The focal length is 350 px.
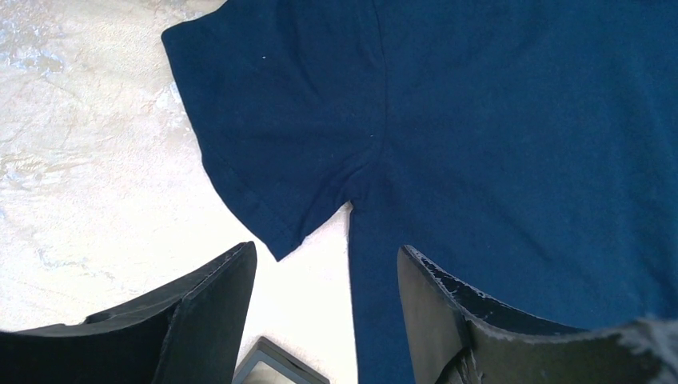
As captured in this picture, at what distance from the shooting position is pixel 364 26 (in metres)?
0.255

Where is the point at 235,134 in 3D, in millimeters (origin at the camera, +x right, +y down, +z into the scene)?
(-80, -44, 255)

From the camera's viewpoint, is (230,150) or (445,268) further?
(445,268)

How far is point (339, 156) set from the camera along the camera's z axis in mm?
261

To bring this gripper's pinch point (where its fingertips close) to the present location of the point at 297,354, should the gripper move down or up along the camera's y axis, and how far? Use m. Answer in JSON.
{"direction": "down", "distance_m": 0.104}

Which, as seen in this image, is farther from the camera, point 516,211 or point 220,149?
point 516,211

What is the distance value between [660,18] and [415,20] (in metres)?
0.199

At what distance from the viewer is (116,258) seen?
0.258 m

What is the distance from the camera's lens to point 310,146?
10.21 inches

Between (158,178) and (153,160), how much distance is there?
13 mm

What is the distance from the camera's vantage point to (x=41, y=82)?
24.3 centimetres

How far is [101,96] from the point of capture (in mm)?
247

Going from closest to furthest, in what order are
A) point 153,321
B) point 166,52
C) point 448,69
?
point 153,321 < point 166,52 < point 448,69

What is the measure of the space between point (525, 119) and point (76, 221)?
1.153ft

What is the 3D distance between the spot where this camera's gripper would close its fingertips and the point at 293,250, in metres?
0.124

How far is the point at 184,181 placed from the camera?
25.7 centimetres

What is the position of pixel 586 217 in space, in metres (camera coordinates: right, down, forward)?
(0.201, 0.020, 0.283)

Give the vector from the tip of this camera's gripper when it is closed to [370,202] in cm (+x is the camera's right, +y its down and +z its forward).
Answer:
(2.8, -1.8, 12.0)

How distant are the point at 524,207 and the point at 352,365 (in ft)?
0.621

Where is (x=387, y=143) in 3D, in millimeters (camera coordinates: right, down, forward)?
(34, -38, 263)

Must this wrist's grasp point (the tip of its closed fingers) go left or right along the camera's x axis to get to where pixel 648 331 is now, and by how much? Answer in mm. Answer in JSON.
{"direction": "right", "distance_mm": 37}

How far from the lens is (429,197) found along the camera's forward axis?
10.65 inches

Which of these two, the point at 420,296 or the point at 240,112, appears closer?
the point at 420,296

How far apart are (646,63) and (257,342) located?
1.257 feet

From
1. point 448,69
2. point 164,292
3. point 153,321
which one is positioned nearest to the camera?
point 153,321

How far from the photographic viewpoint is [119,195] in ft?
0.833

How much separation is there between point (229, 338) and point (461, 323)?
0.077 meters
